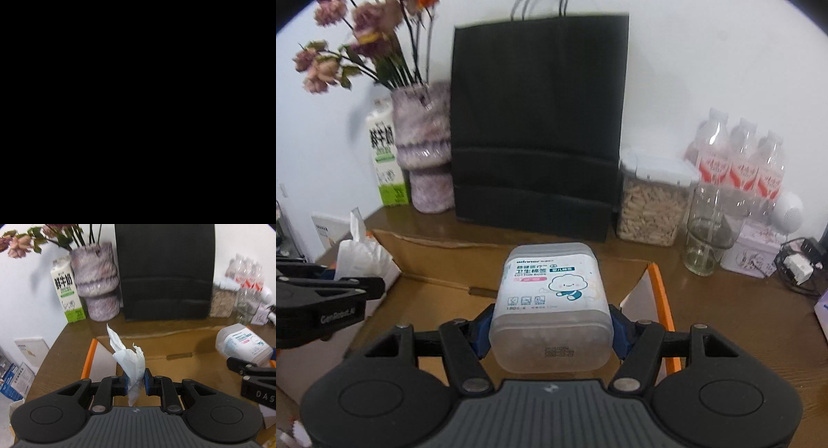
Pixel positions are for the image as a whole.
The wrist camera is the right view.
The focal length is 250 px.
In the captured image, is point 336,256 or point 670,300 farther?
point 336,256

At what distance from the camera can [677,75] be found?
304 millimetres

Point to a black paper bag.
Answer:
(538, 138)

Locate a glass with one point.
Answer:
(711, 234)

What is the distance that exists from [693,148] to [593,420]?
0.432m

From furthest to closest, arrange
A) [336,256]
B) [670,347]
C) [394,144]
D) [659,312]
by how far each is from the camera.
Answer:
1. [394,144]
2. [336,256]
3. [659,312]
4. [670,347]

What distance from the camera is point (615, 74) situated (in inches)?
9.54

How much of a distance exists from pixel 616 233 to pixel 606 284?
0.153m

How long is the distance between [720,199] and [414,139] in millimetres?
484

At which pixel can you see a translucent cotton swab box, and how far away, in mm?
[552,303], 115 mm

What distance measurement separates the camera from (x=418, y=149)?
1.172 feet

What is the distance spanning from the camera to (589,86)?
0.862 feet

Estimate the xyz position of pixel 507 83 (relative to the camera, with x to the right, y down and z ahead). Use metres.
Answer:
(-0.060, -0.222, 0.288)

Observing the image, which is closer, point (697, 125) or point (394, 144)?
point (697, 125)

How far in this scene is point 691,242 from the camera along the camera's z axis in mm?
332

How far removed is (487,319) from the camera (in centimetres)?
11.4

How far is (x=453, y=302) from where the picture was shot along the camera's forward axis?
0.888ft

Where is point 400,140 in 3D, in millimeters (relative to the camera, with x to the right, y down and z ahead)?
(-254, -182, 348)

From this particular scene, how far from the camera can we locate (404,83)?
0.297 metres

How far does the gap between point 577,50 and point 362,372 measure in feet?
1.126
